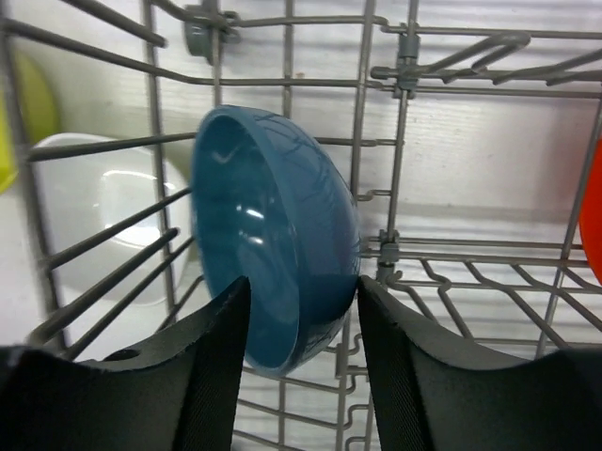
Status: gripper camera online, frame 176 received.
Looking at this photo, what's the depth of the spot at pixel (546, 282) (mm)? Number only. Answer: 248
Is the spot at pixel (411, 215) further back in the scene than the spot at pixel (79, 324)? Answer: no
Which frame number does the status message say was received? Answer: The status message says frame 176 was received.
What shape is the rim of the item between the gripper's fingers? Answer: Its rim is round, though it looks like a narrow oval from this angle.
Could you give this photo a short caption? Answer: Gripper at a dish rack
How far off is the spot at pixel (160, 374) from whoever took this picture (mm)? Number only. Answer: 60
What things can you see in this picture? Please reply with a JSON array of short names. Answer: ["blue bowl", "white dish", "grey wire rack", "yellow-green object", "red-orange object", "black gripper fingers"]
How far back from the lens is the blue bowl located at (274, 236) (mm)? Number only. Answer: 190
